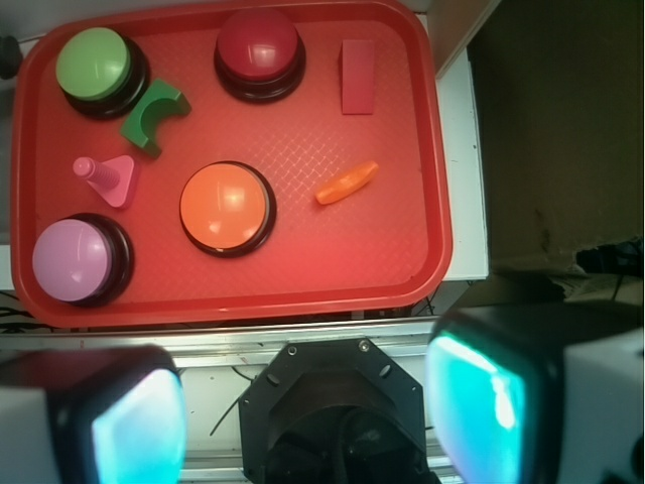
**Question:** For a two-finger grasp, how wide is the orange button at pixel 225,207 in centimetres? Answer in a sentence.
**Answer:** My estimate is 8.2 centimeters.

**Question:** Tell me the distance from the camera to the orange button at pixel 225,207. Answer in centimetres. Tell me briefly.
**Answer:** 28.2 centimeters, roughly.

